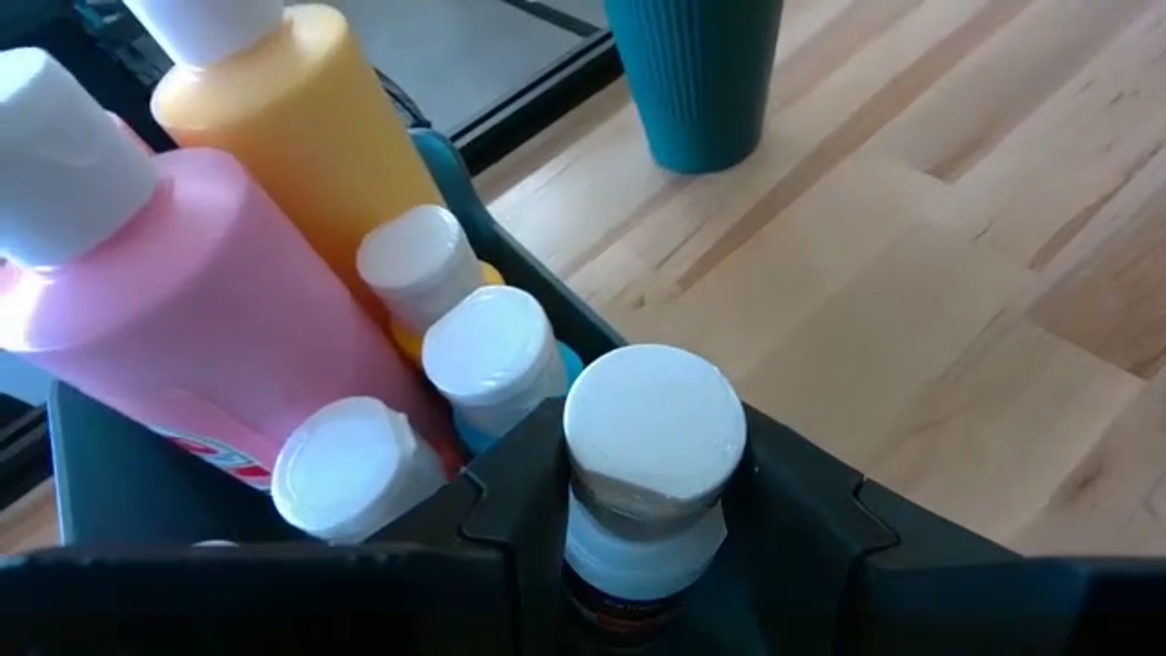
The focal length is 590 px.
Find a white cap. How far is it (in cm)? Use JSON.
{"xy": [357, 471], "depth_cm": 10.7}
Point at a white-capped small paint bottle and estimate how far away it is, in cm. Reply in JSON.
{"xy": [492, 358], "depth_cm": 11.5}
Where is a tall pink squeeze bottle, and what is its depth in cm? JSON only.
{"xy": [175, 303], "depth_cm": 9.4}
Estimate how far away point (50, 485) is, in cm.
25.5
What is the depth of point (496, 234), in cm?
20.7
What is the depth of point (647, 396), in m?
0.088
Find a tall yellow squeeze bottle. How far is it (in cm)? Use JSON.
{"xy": [268, 93], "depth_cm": 12.3}
